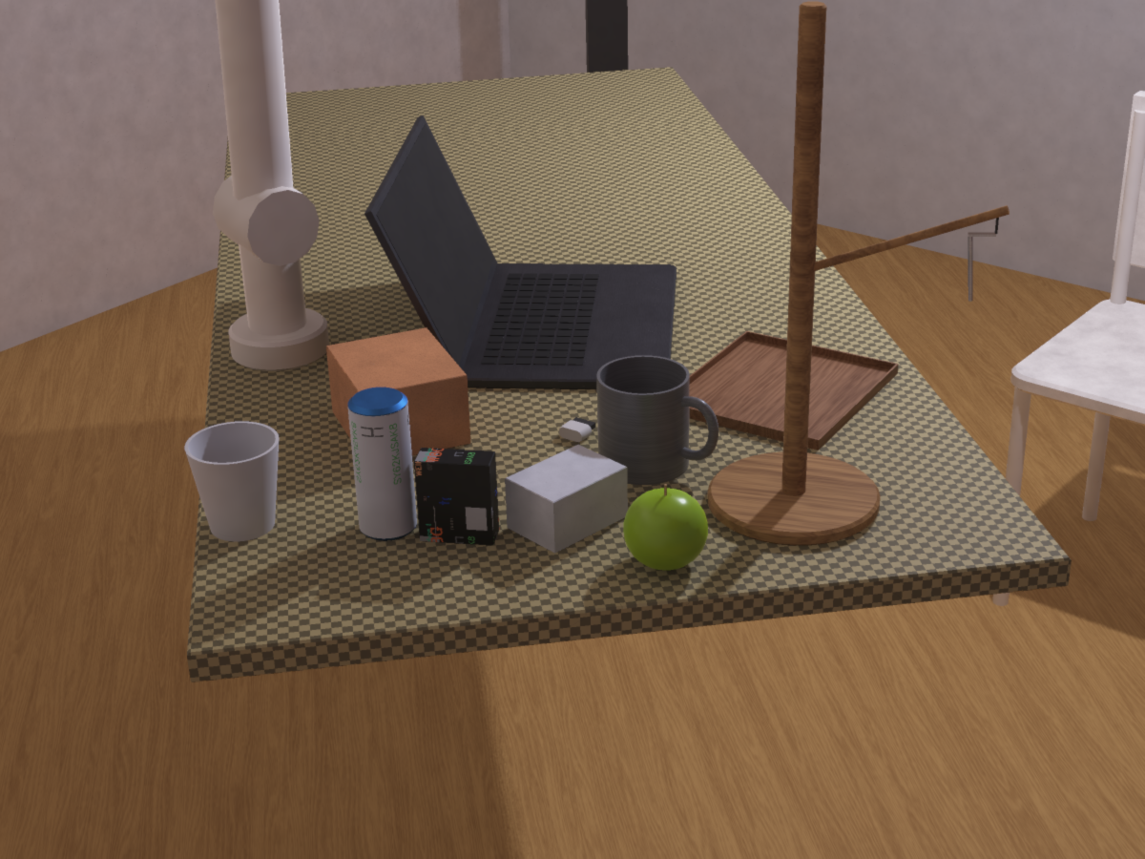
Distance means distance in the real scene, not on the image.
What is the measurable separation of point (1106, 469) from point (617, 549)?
2.253 metres

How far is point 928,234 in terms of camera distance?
1429 millimetres

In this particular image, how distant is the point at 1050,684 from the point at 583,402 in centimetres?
139.6

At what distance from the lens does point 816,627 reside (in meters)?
3.013

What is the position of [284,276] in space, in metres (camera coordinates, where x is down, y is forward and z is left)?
(-0.168, 1.852, 0.315)

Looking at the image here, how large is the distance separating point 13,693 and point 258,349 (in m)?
1.315

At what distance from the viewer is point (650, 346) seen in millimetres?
1880

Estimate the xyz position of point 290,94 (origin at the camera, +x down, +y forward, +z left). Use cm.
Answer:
(-56.6, 286.6, 47.7)

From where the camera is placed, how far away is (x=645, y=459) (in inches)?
63.44

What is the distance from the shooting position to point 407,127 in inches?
105.62

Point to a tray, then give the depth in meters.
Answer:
[759, 387], 1.801 meters

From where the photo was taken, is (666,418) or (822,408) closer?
(666,418)

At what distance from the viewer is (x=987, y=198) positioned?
14.638 ft

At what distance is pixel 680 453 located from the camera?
1.628m

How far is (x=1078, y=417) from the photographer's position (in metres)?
3.717

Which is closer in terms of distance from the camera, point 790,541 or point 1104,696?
point 790,541

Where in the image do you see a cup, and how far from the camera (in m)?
(239, 484), 1.512 m

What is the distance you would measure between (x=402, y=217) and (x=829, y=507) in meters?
0.585

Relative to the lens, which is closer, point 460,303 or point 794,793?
point 460,303
